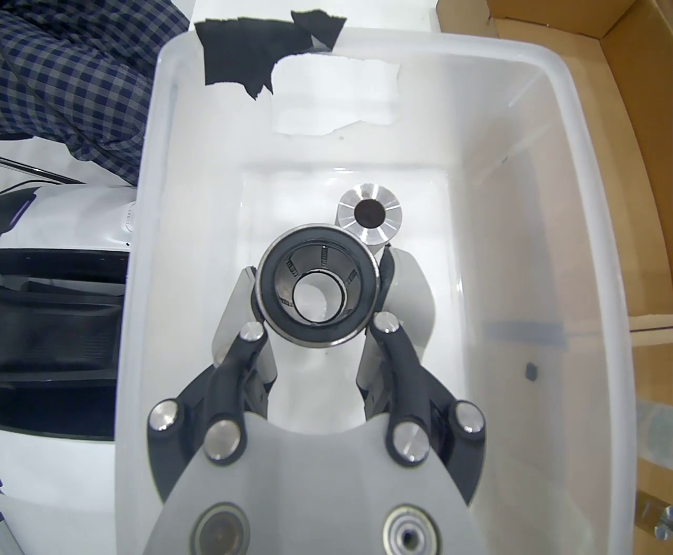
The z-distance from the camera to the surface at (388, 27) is 234 mm.
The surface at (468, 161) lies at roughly 184 mm from the camera.
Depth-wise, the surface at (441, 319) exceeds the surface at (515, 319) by 44 mm.
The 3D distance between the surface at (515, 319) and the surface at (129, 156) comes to 545 mm.
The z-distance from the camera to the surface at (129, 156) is 396 mm.
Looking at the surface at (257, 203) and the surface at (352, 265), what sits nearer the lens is the surface at (352, 265).
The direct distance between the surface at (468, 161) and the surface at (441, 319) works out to 121 mm.
